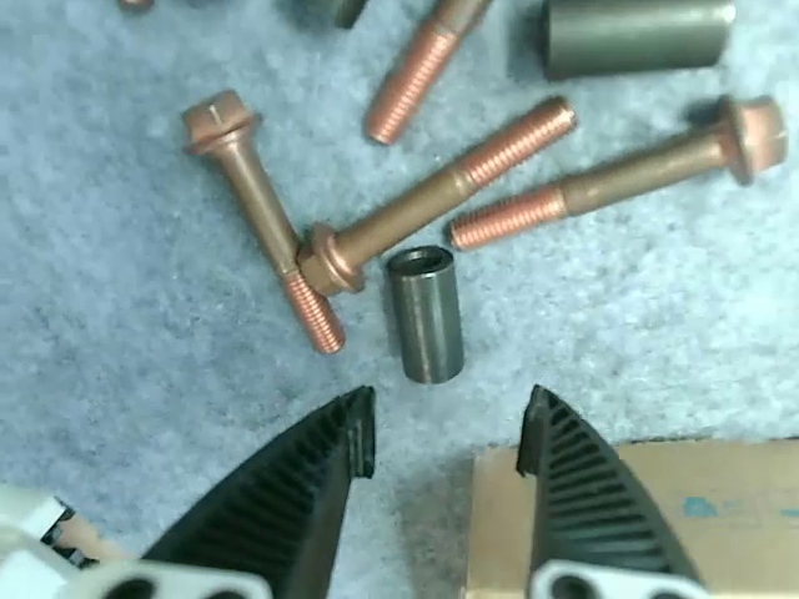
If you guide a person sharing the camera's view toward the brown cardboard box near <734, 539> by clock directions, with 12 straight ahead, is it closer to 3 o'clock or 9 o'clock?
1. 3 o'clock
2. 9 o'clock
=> 1.
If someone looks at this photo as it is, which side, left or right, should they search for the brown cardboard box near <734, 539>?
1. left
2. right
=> 2.
